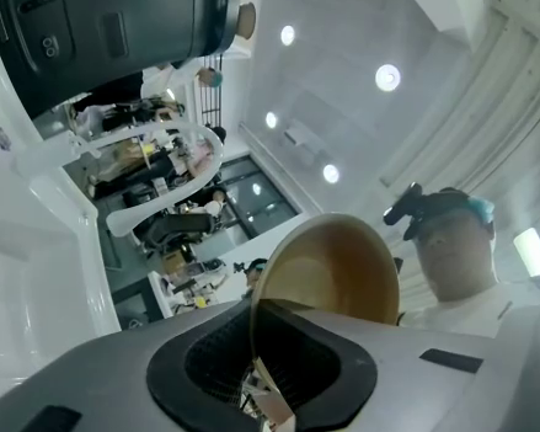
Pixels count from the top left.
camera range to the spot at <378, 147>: 3.47 m.
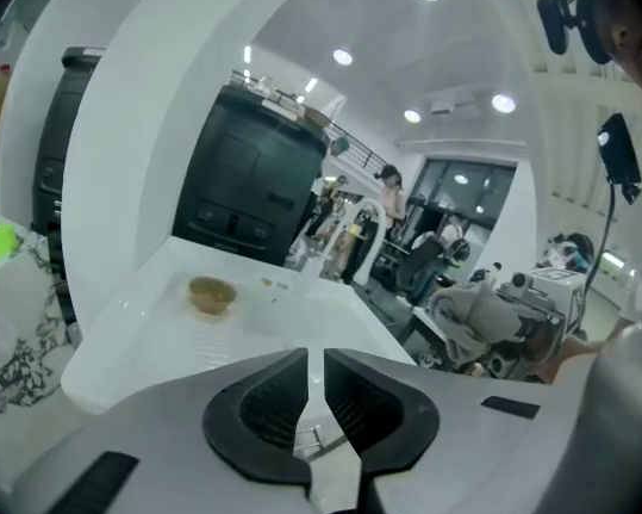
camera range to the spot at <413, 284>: 1.74 m.
